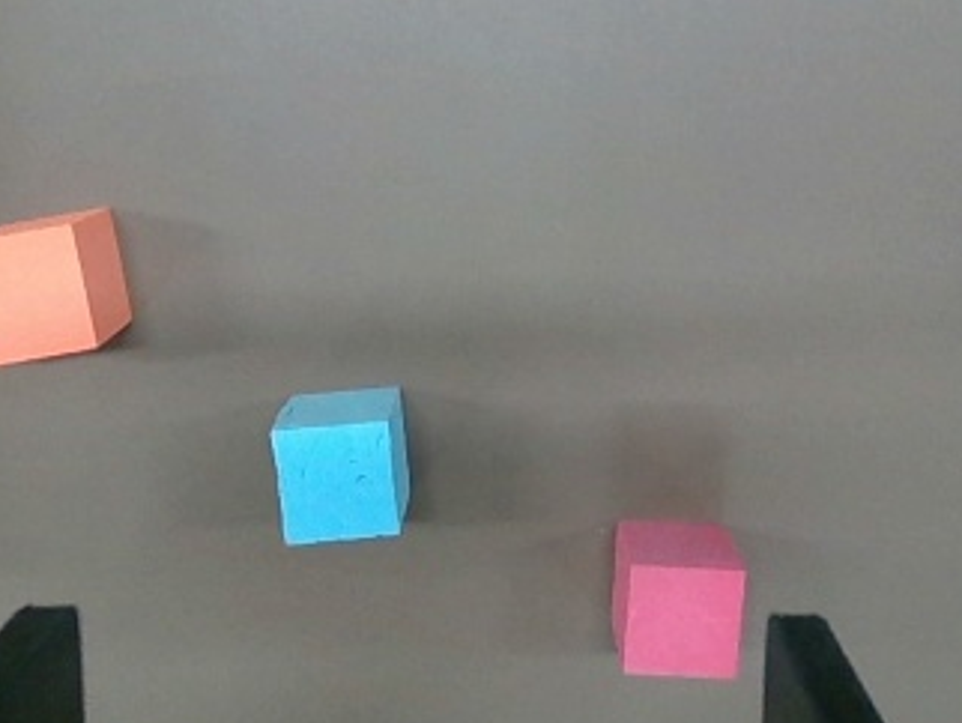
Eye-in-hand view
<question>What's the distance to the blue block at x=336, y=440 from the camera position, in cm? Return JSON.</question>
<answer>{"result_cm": 56.3}</answer>
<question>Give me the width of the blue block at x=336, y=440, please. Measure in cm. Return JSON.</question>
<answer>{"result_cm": 6.2}</answer>
